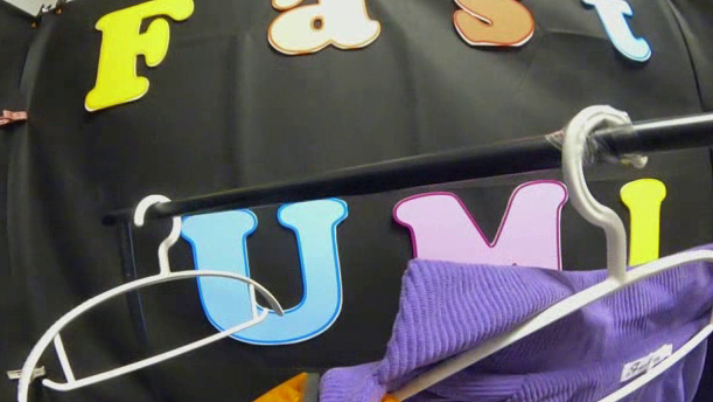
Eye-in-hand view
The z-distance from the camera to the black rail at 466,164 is 0.18 metres.
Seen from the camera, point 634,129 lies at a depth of 0.14 metres.
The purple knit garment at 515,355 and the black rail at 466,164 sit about 0.11 metres from each other.
